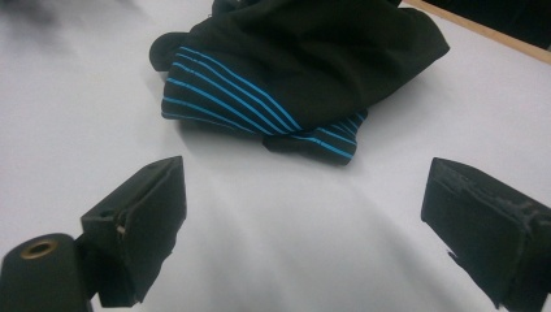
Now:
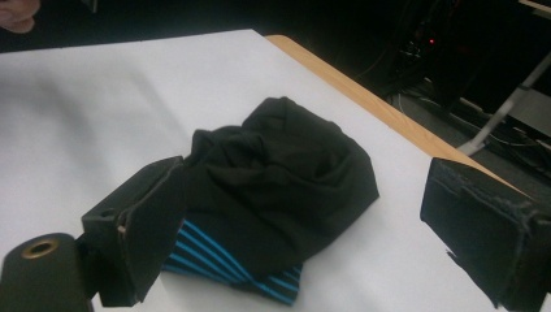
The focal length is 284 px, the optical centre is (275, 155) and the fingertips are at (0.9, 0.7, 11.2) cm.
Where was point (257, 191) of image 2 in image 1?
[293, 12]
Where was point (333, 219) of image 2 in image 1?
[399, 57]
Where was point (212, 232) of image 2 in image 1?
[243, 71]
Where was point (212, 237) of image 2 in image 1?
[244, 76]
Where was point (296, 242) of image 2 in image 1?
[354, 83]
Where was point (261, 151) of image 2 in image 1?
out of view
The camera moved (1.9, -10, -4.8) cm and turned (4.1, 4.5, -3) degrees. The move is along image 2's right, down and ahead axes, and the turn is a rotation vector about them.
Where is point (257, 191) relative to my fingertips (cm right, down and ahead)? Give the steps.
Match in image 1: (293, 12)
Lens distortion: small
Corrected for the turn = (293, 12) rotated by (-4.1, -4.5, 3) degrees = (277, 37)
Disparity in y = 37 - 191 = -154 px
Pixels from centre = 37 - 155 = -118 px
Depth = (focal length × move down - pixels from centre × move ahead) / disparity = (284 × (-10) - (-118) × (-4.8)) / (-154) = (-2840 - 566.4) / (-154) = -3406.4 / (-154) = 22.1 cm
Right of the camera = (x - centre x) × depth / focal length = (257 - 275) × 22.1 / 284 = -1.4 cm
Down from the camera = (y - centre y) × depth / focal length = (191 - 155) × 22.1 / 284 = 2.8 cm
From the fingertips = (right, down, depth) - fingertips = (-1.4, 2.8, 22.1) - (0.9, 0.7, 11.2) = (-2.3, 2.1, 10.9) cm
Between the fingers? no
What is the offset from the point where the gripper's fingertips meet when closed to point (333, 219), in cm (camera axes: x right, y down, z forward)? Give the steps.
Match in image 1: (399, 57)
Lens distortion: small
Corrected for the turn = (399, 57) rotated by (-4.1, -4.5, 3) degrees = (375, 87)
Disparity in y = 87 - 219 = -132 px
Pixels from centre = 87 - 155 = -68 px
Depth = (focal length × move down - pixels from centre × move ahead) / disparity = (284 × (-10) - (-68) × (-4.8)) / (-132) = (-2840 - 326.4) / (-132) = -3166.4 / (-132) = 24.0 cm
Right of the camera = (x - centre x) × depth / focal length = (333 - 275) × 24.0 / 284 = 4.9 cm
Down from the camera = (y - centre y) × depth / focal length = (219 - 155) × 24.0 / 284 = 5.4 cm
From the fingertips = (right, down, depth) - fingertips = (4.9, 5.4, 24.0) - (0.9, 0.7, 11.2) = (4.0, 4.7, 12.8) cm
Between the fingers? no
